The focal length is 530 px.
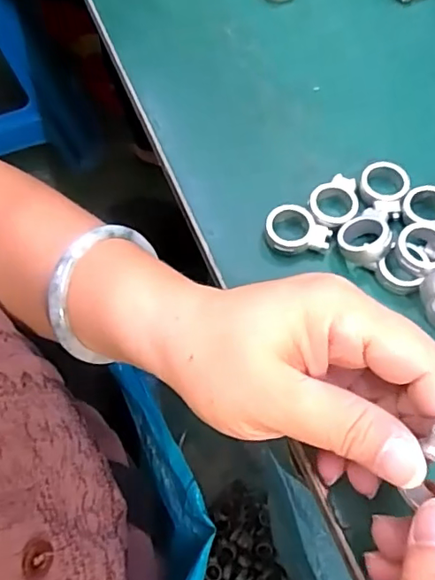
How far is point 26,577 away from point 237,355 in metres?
0.111

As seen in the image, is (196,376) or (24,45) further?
(24,45)

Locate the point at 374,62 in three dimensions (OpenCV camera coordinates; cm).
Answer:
(10.1, -14.6, 33.1)

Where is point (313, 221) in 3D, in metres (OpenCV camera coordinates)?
(0.050, -0.036, 0.274)

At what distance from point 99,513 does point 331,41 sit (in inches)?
12.13

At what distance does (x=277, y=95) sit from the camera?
1.058 ft

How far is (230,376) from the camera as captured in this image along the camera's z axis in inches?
7.36

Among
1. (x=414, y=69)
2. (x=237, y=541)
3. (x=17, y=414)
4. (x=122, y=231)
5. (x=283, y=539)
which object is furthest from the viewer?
(x=237, y=541)

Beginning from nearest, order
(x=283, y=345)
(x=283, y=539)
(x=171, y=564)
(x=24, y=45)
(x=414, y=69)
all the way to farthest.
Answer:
(x=283, y=345) → (x=414, y=69) → (x=171, y=564) → (x=283, y=539) → (x=24, y=45)

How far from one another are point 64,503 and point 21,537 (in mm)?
30

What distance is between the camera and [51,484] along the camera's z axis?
0.223 metres

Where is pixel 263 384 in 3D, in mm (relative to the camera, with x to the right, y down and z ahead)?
(16, 32, 184)

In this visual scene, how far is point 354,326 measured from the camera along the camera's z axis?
18.1 centimetres

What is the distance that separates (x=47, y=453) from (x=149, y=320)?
0.240 feet

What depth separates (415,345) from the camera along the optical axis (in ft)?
0.587

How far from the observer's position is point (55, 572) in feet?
0.667

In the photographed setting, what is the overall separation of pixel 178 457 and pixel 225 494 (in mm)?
507

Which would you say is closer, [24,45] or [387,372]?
[387,372]

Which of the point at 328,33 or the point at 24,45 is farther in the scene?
the point at 24,45

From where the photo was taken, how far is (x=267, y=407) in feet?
0.604

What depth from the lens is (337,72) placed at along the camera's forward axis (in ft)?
1.083

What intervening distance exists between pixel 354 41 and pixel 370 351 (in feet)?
0.808

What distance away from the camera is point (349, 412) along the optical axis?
7.14 inches
